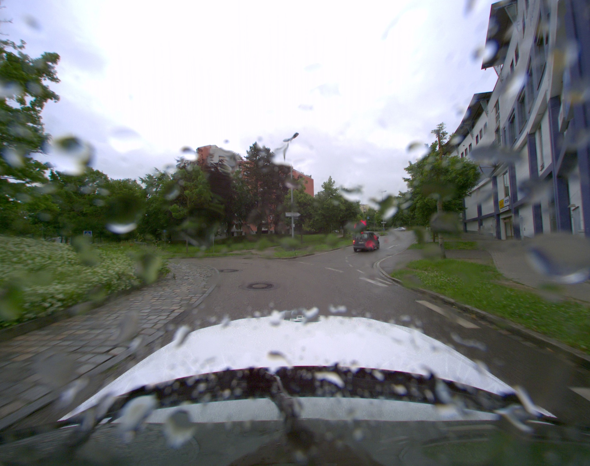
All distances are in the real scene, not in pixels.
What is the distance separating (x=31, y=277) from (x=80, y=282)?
1.22m

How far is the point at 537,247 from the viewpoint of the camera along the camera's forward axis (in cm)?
1561

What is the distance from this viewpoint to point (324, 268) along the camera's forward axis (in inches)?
416

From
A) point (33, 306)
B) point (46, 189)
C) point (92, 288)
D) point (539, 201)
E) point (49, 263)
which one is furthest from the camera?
point (539, 201)

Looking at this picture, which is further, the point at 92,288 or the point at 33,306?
the point at 92,288

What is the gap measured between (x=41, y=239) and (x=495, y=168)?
3736cm

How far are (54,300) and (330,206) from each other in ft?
118

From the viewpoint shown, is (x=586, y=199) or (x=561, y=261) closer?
(x=586, y=199)

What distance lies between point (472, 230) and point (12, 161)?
4965 cm

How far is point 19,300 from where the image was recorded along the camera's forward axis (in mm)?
3562

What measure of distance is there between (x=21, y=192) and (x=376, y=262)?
14.9 m

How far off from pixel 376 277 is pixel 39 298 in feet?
28.0

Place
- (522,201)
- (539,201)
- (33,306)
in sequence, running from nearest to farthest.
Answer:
(33,306)
(539,201)
(522,201)

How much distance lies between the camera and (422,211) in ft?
67.7

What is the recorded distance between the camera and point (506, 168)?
24.3 m

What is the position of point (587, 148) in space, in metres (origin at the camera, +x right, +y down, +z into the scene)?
(7.39, -2.11, 5.65)

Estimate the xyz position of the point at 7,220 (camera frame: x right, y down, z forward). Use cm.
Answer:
(-5482, -208, 4147)

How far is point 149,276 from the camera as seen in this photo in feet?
22.1

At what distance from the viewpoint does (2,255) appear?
5.21 meters

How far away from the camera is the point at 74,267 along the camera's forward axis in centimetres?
582

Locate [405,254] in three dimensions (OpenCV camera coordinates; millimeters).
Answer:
(7913, 1662, 16468)

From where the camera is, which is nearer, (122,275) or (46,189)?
(122,275)

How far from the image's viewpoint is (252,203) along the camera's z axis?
143 feet
